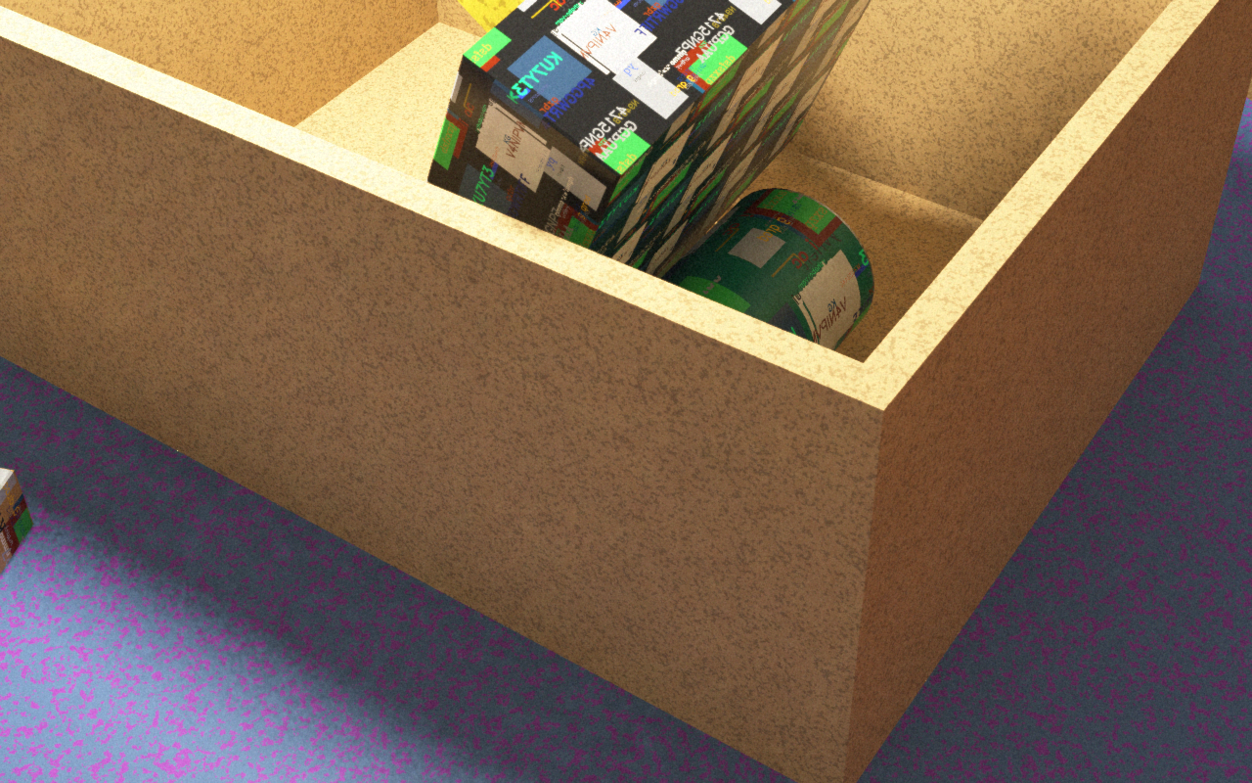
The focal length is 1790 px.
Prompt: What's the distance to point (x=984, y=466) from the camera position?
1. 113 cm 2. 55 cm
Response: 2

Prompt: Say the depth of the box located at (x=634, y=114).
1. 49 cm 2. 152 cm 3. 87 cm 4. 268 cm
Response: 1

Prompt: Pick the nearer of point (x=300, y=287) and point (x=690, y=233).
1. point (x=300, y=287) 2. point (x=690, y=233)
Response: 1

